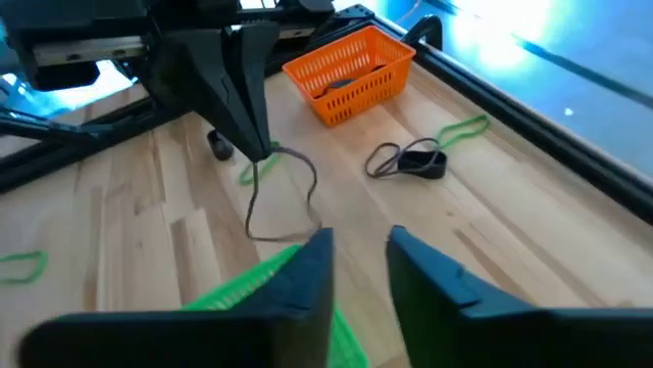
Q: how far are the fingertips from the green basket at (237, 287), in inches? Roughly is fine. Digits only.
8
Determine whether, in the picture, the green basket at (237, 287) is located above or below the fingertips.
below
